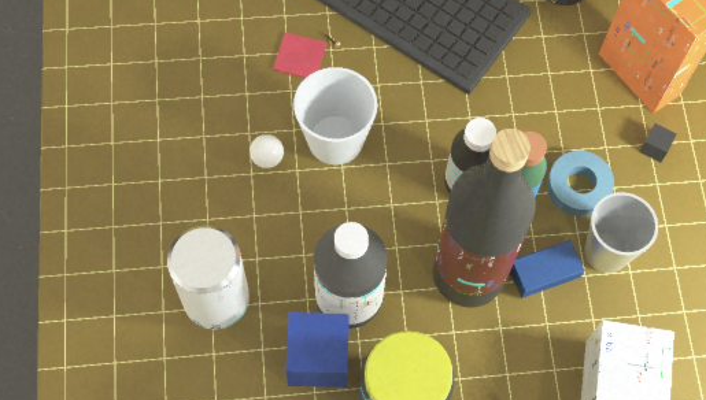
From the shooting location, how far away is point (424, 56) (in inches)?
48.60

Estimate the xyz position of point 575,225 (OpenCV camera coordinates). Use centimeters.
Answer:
(23.4, 2.7, 117.4)

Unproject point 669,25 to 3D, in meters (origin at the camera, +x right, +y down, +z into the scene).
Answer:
(0.315, -0.174, 1.105)

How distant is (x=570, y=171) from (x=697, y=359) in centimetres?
23.4

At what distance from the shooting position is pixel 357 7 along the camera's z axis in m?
1.258

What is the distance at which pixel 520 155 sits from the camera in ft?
2.859

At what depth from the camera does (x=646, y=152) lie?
3.942 feet

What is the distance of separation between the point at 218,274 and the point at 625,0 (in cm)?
50.3

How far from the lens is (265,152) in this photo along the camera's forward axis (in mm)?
1165

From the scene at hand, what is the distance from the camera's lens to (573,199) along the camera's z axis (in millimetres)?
1165

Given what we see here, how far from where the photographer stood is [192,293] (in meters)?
1.020

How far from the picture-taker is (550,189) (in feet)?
3.862

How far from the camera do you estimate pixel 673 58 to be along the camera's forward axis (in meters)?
1.131

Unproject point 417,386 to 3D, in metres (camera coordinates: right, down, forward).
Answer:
(0.057, 0.165, 0.986)
